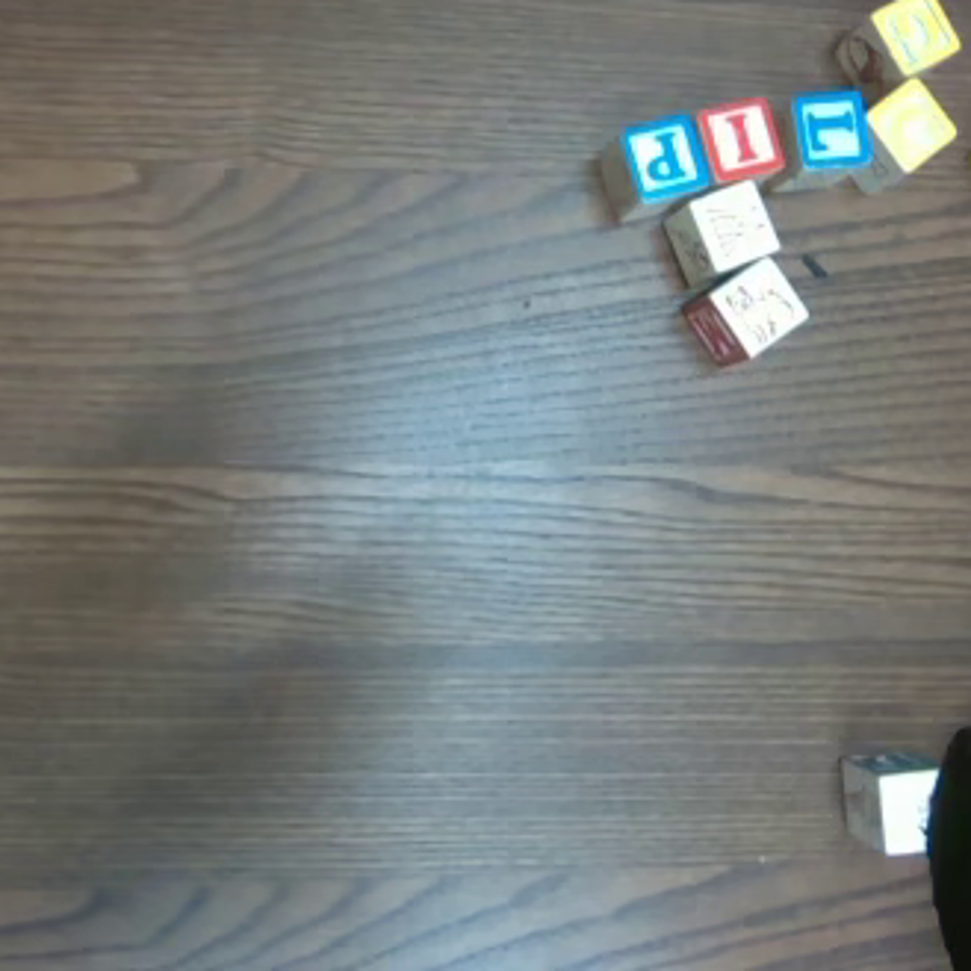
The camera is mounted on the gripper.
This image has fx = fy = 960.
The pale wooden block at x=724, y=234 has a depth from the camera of 376 mm.
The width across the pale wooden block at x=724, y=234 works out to 37 mm.
